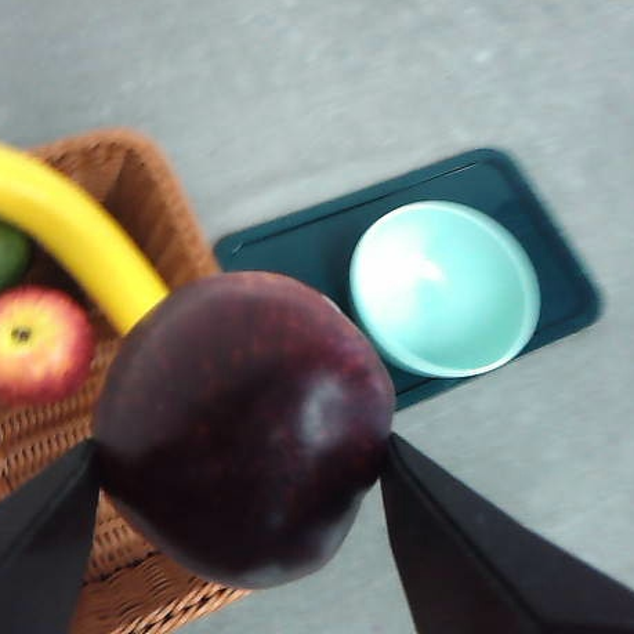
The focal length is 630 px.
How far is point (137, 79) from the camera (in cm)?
51.0
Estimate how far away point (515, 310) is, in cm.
41.9
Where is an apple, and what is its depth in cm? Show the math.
Position in the image: (31, 337)
Opposite edges: (29, 286), (29, 404)
Size in pixels = 404 − 286 = 118 px
Real size ≈ 6.6 cm
Depth = focal length × real size ÷ size in pixels = 630 × 6.6 ÷ 118 = 35.2 cm
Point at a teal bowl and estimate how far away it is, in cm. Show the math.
Position in the image: (442, 281)
Opposite edges: (444, 202), (444, 376)
Size in pixels = 376 − 202 = 174 px
Real size ≈ 12.2 cm
Depth = focal length × real size ÷ size in pixels = 630 × 12.2 ÷ 174 = 44.2 cm
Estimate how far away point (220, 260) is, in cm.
45.7
